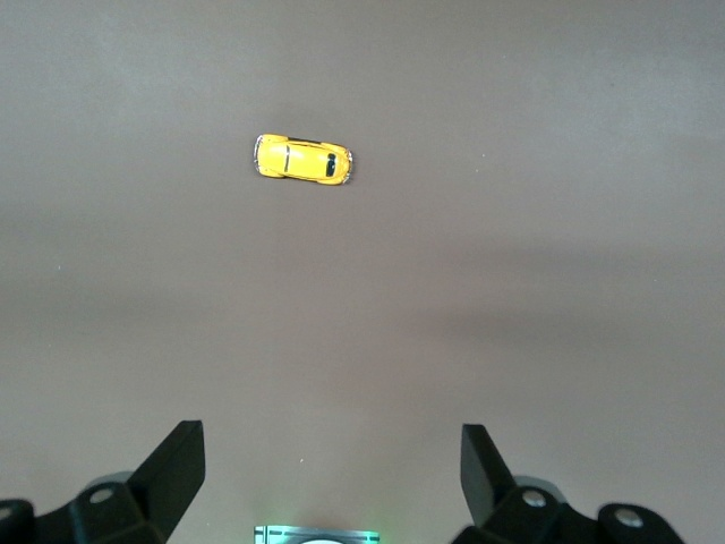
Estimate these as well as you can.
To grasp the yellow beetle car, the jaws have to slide left.
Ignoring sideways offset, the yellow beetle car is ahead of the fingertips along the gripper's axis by 34.9 centimetres.
